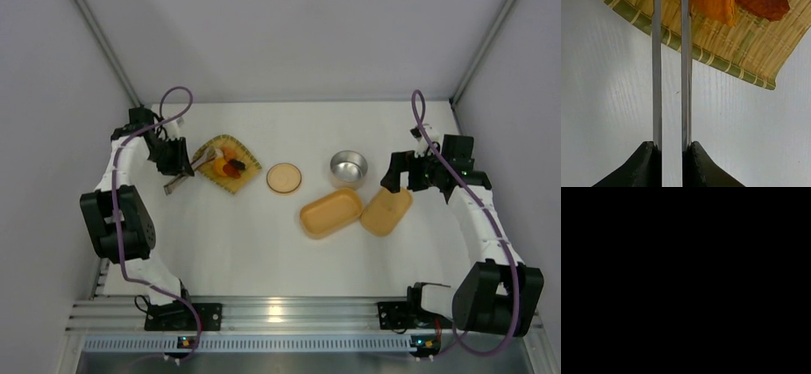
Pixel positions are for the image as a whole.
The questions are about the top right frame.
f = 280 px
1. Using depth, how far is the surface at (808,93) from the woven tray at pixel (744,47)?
12.0 cm
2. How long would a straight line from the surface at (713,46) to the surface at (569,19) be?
10.9 cm
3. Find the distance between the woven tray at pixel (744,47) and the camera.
23.5 cm
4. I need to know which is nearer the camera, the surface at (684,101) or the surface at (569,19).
the surface at (569,19)
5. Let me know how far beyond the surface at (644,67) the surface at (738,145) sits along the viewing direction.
6.7 cm
